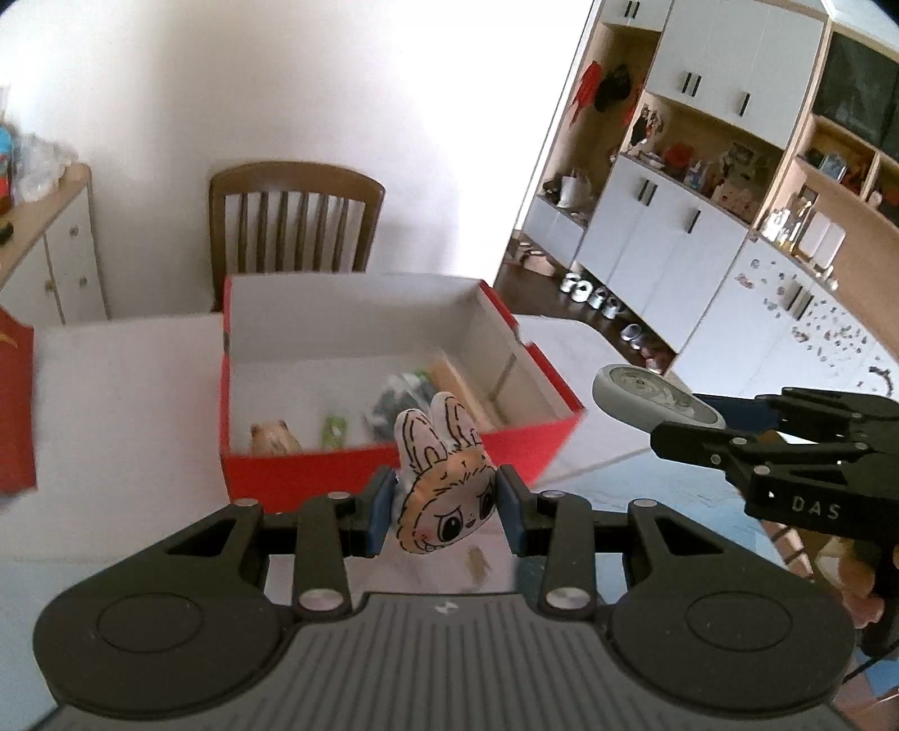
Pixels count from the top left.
approx. length of the bunny-face plush at [448, 475]: 5.5 centimeters
the bunny-face plush at [448, 475] - width: 3.3 centimeters
the red box at [313, 346] z-depth: 43.8 centimeters
line length the red box at [313, 346] to the bunny-face plush at [448, 475]: 34.0 centimeters
